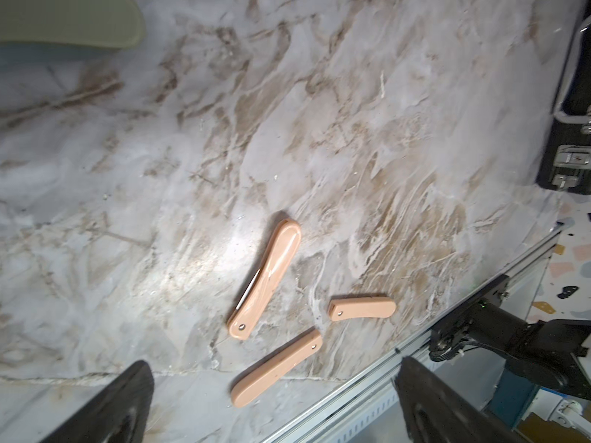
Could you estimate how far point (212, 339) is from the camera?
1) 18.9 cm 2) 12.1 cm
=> 1
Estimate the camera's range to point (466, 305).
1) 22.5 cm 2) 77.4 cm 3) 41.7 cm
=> 3
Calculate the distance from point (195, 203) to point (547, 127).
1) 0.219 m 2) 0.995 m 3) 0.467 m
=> 3
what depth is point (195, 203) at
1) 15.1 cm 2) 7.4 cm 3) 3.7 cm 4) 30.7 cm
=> 1
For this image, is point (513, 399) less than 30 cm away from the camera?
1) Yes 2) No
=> 2
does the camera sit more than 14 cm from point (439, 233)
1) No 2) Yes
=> 2
